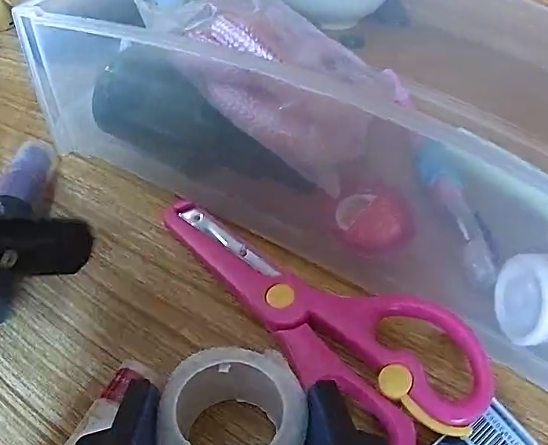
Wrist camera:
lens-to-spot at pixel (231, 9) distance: 6.9 inches
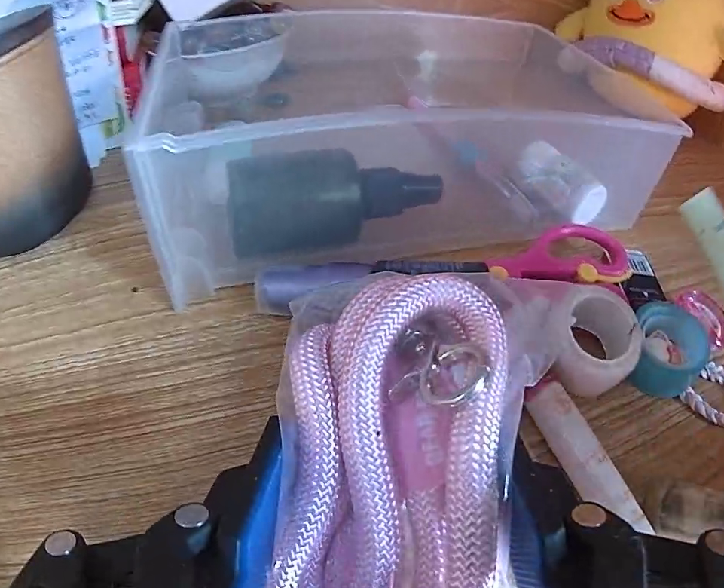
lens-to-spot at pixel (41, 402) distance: 5.8 inches
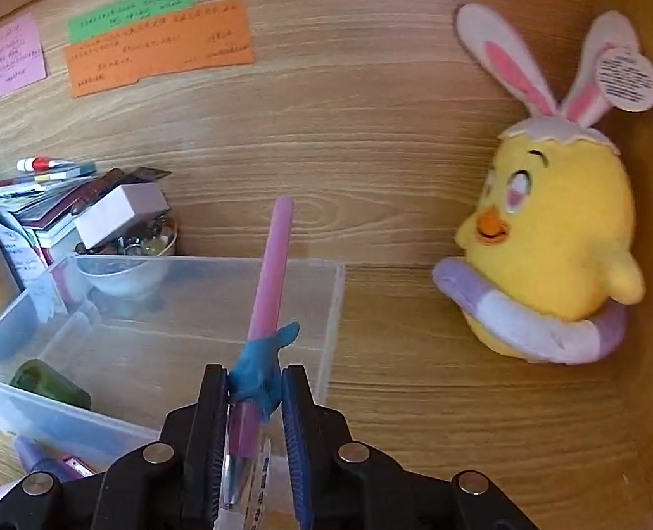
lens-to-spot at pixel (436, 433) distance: 9.4 inches
